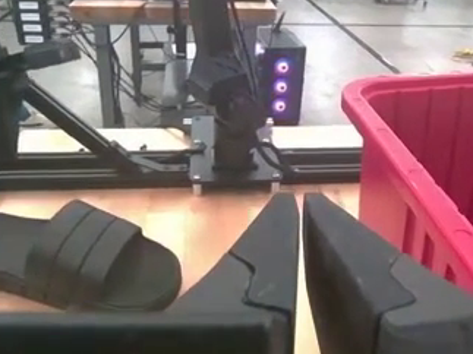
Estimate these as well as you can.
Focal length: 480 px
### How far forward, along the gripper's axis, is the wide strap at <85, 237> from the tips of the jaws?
about 298 mm

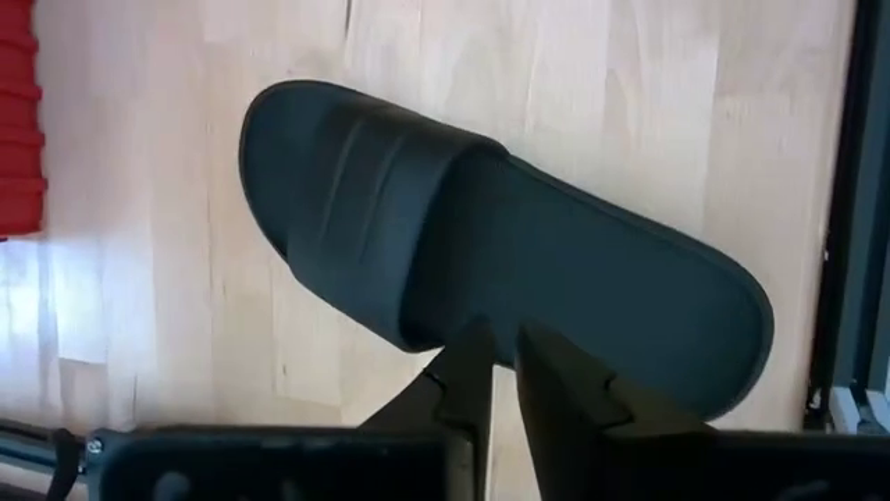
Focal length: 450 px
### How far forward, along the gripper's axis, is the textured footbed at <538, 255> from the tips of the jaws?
about 91 mm

